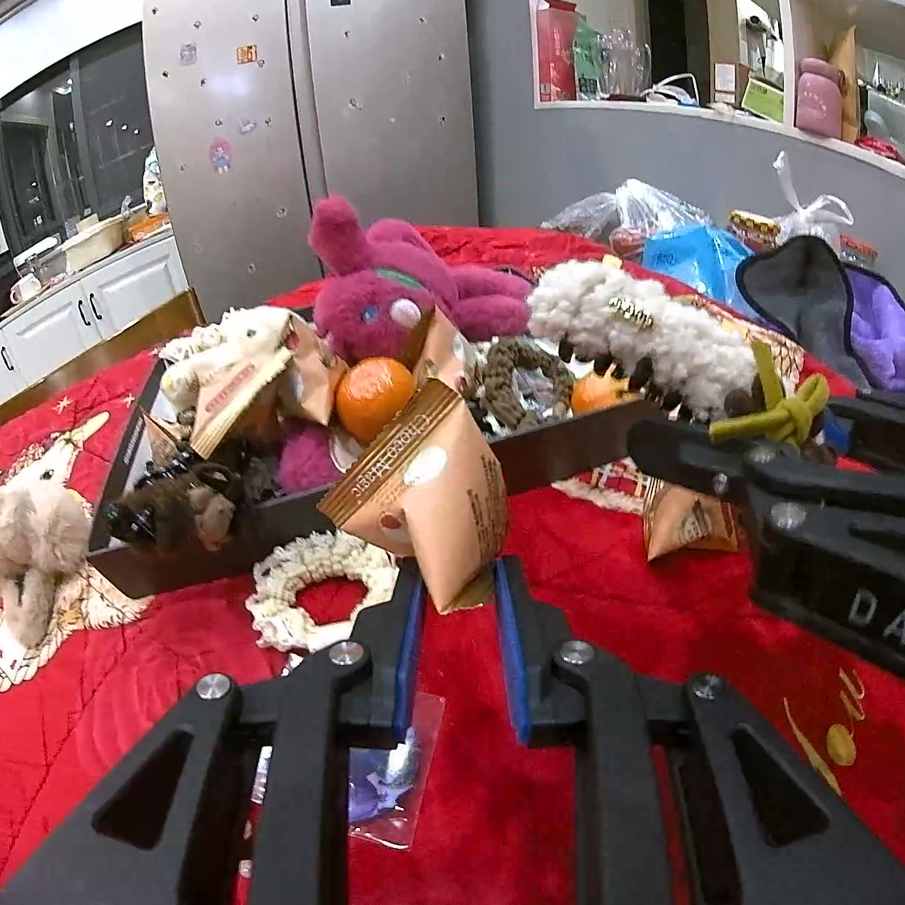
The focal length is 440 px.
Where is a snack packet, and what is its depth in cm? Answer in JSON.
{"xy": [426, 494], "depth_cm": 10.5}
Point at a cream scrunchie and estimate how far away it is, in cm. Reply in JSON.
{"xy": [315, 558], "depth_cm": 17.8}
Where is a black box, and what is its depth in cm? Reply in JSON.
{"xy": [541, 456], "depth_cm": 20.4}
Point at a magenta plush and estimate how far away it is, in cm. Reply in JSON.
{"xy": [386, 279], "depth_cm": 22.9}
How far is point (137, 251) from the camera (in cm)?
111.2
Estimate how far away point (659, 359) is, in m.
0.112
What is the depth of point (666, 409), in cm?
12.5
